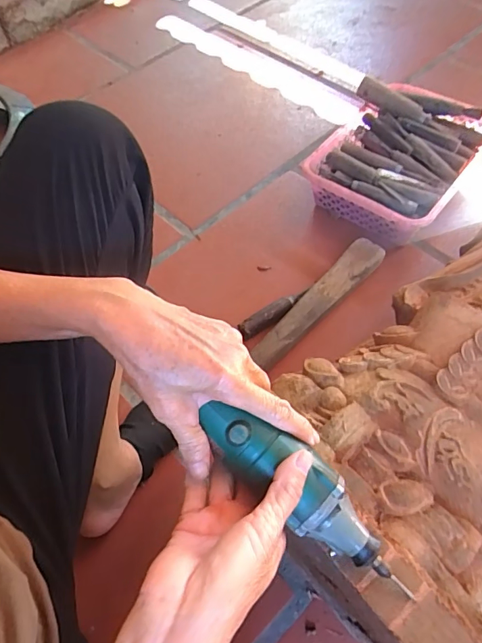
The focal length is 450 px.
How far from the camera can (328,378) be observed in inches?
16.84

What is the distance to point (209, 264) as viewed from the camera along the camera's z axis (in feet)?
2.56

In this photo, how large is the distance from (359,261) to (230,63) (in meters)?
0.69

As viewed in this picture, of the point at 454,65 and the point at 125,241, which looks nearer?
the point at 125,241

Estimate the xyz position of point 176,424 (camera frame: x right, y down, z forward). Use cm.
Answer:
(-4.4, 6.9, 29.8)

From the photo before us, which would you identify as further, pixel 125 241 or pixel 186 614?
pixel 125 241

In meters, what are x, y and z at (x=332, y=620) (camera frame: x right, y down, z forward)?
(0.103, 0.333, 0.487)

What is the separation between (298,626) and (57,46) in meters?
1.41

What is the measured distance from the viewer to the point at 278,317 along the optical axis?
676mm

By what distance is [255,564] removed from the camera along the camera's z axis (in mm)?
246

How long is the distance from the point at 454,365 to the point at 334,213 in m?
0.45

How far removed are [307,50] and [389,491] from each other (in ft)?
3.60

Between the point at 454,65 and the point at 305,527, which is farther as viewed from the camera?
the point at 454,65

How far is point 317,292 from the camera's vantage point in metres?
0.68

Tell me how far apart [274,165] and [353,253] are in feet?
1.02

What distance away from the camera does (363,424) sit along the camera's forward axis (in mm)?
391

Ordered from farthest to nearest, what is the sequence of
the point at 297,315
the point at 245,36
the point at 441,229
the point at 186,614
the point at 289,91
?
the point at 245,36, the point at 289,91, the point at 441,229, the point at 297,315, the point at 186,614

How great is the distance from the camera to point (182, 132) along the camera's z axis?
96.9 centimetres

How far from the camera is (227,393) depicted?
11.43 inches

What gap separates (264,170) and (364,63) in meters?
0.41

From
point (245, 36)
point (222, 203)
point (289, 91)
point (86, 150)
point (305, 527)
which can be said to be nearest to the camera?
point (305, 527)

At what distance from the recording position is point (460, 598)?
0.32 meters

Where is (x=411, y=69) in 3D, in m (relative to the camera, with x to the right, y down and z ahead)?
(0.396, -0.586, 1.053)
